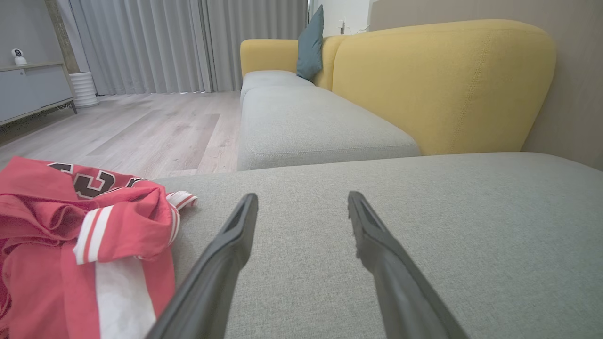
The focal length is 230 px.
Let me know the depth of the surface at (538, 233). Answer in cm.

28.3

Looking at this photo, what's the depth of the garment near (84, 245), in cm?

16.7

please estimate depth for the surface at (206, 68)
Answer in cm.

325.3

